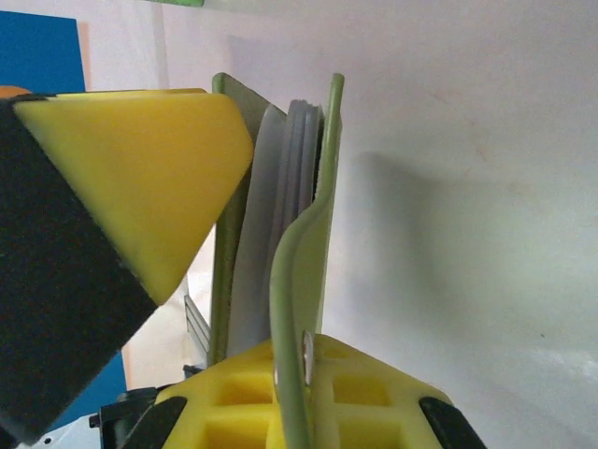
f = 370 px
### the point at (376, 404) further from lens than the point at (379, 274)
No

### From the camera's point of view, is the point at (64, 240) or the point at (502, 423) farther away?
Farther: the point at (502, 423)

### What's the distance to the point at (35, 350) from the camera position? Roughly is fine.
The camera is 5 centimetres from the point at (35, 350).

### In this picture, how far from the camera is the point at (507, 318)? Roughly is fine.
Roughly 11 centimetres from the viewpoint.

### Checking: how far is the point at (376, 404) from the point at (502, 423)? Roughly is fine.
It comes to 7 centimetres.

### Where along the depth axis is the point at (406, 37), counting from the camera? Roughly is fine.
I'd estimate 13 centimetres.

### What's the 3D distance the point at (507, 318) to the point at (406, 37)? Roughly is fine.
roughly 10 centimetres

